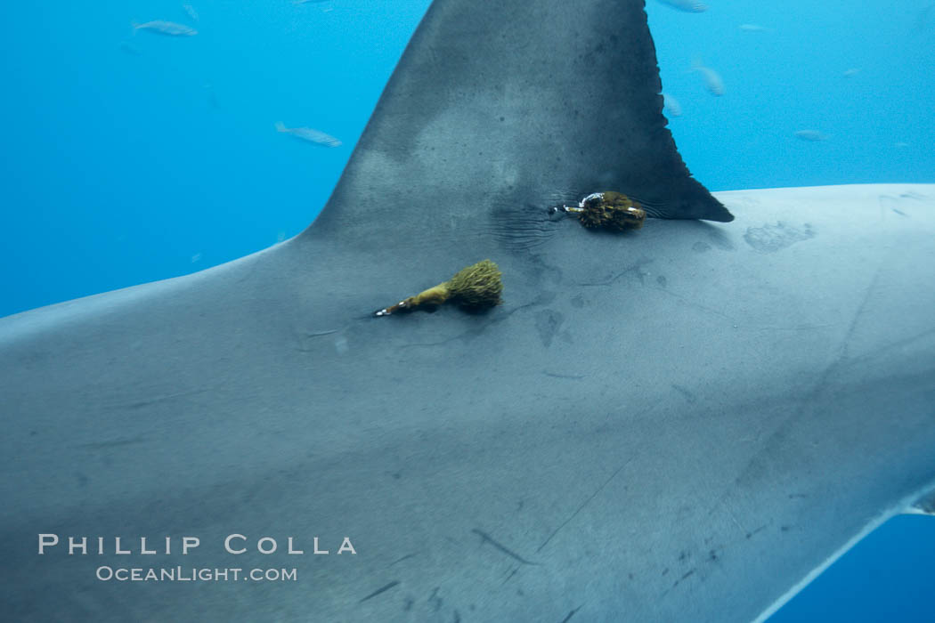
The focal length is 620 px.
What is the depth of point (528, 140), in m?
0.985
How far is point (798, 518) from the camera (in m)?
0.911
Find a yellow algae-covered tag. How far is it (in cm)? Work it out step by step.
Location: (457, 291)
Edge pixels: (374, 314), (500, 280)
Span in pixels = sqrt((500 - 374)^2 + (314 - 280)^2) = 131 px
Real span: about 19.0 cm
Depth = focal length * real span / span in pixels = 620 * 19.0 / 131 = 89.9 cm
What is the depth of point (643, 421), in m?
0.863
